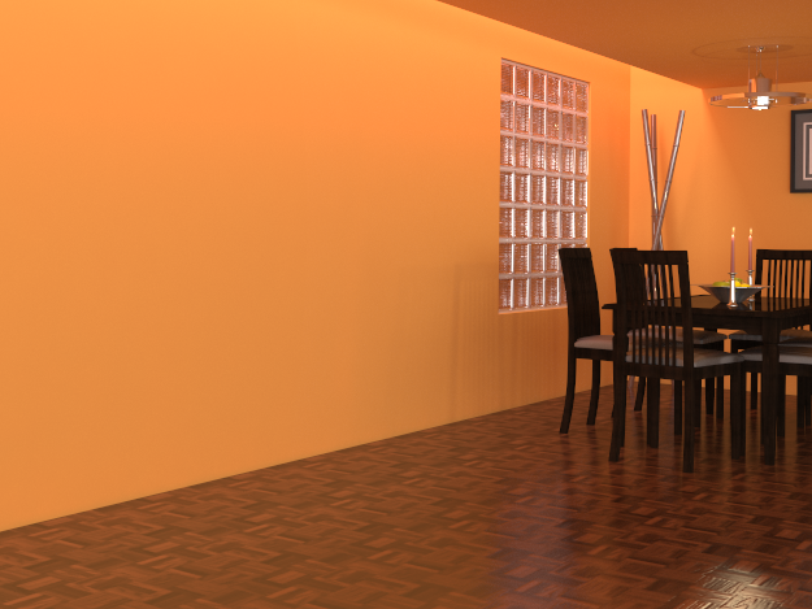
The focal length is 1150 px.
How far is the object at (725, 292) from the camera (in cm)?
492.6
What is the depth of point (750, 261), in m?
5.128
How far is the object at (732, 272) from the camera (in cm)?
467.1
